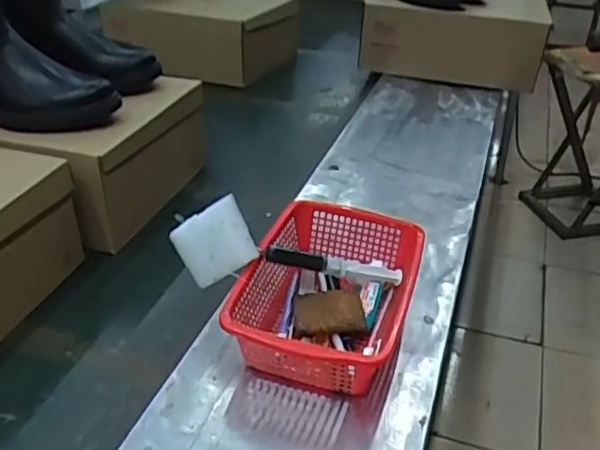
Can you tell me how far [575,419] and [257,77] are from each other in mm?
1105

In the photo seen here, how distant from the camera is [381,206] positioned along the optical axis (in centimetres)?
84.6

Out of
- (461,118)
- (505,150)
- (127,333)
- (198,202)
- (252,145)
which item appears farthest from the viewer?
(505,150)

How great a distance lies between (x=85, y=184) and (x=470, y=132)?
2.060 ft

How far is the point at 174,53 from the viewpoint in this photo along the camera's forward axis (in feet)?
3.796

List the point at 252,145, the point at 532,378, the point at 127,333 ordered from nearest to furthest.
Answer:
1. the point at 127,333
2. the point at 252,145
3. the point at 532,378

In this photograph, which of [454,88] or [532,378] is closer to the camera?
[454,88]

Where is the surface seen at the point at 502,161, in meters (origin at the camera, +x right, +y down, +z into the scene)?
(0.759, -0.240, 2.358)

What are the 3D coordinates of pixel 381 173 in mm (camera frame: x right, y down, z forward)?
(116, -72, 889)

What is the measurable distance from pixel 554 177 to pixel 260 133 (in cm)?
171.7

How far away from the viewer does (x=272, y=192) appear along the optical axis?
126.3cm

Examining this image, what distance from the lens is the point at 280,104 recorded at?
111.7 centimetres

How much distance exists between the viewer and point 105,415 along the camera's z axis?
0.552 meters

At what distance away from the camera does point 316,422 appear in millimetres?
523

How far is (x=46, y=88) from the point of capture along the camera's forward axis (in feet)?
2.357

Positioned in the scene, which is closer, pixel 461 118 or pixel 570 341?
pixel 461 118

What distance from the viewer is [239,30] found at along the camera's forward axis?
1.072 m

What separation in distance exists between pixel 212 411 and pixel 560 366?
1376 millimetres

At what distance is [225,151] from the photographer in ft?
4.012

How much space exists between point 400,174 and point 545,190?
1766mm

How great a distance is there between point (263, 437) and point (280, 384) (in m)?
0.056

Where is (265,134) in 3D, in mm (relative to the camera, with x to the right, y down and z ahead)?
(-66, -171, 1185)

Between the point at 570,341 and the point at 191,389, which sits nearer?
the point at 191,389
